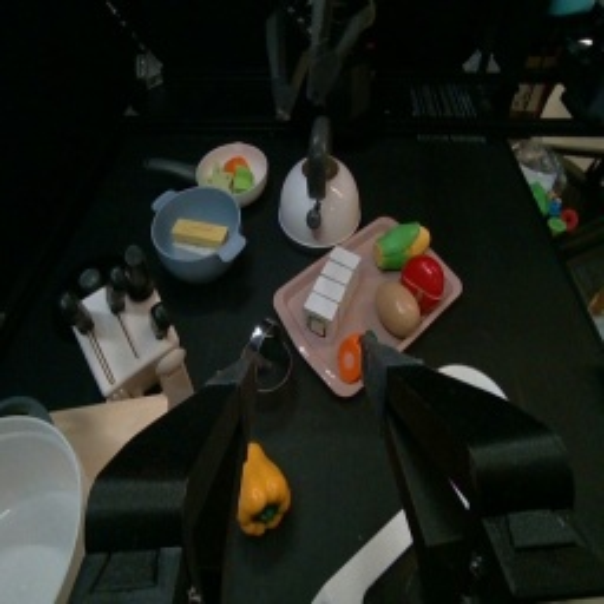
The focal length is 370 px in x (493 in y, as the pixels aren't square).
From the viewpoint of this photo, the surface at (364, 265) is 296 mm away.
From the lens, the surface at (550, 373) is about 250 mm away.
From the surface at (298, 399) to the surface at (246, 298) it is 73 mm.
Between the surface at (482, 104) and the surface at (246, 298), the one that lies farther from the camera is the surface at (482, 104).
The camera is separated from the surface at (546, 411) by 237 mm.
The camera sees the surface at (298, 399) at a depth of 247 mm.
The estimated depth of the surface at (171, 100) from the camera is 428 mm.
